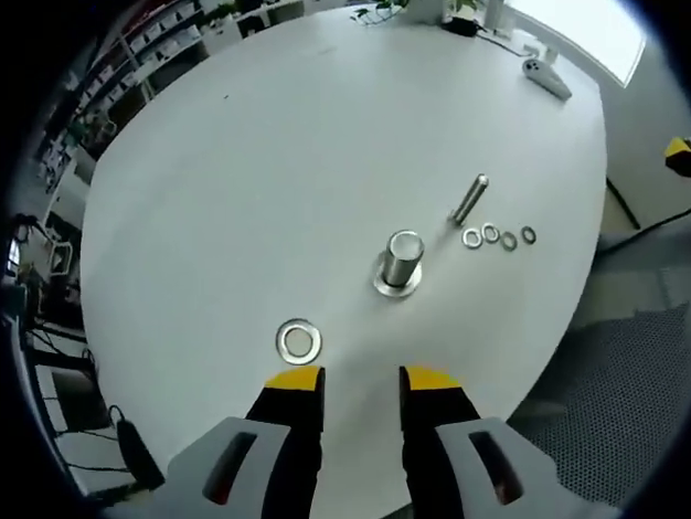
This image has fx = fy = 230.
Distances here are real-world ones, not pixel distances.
Input: How far off is point (519,277) from point (301,233)?
Output: About 0.196 m.
Input: Tell me the distance between the camera and point (519,277).
Output: About 0.164 m.
Input: I'd like to know which is nearer the camera: point (301,233) or point (440,341).
Output: Point (440,341).
Input: For this image, determine the depth of point (533,205).
Output: About 0.185 m.
Input: Is point (375,419) at less than 0.3 m from the camera? Write 1 for yes and 0 for no.
Output: 1
Input: I'm wondering how far point (375,419) is from point (440,341).
Output: About 0.077 m.
Input: Depth reading at point (197,182)?
Output: About 0.242 m.
Input: How far away from the viewer does point (222,203) sit?
Output: About 0.223 m.
